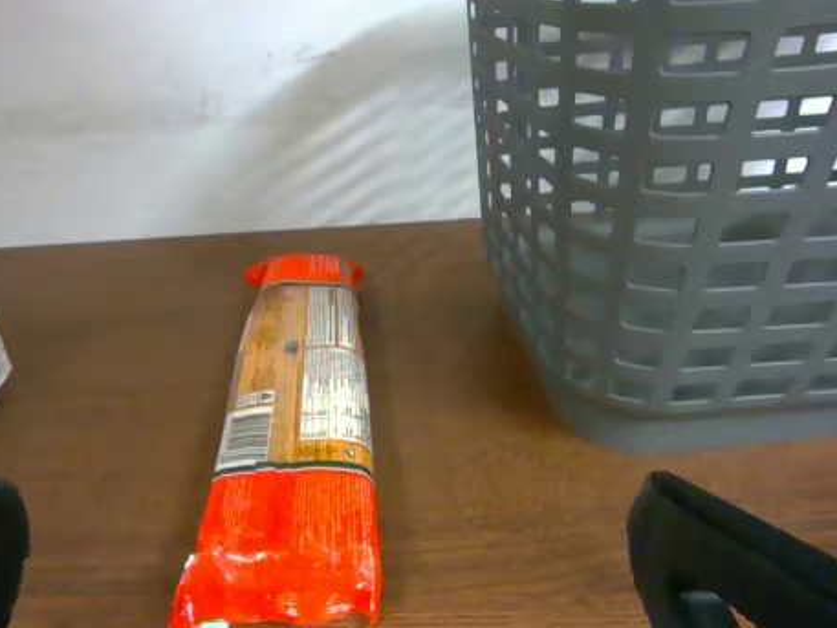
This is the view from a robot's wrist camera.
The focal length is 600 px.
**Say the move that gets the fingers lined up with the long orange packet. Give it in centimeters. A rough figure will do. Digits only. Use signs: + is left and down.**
[2, 14]

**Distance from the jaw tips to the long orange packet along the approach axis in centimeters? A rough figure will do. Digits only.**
10

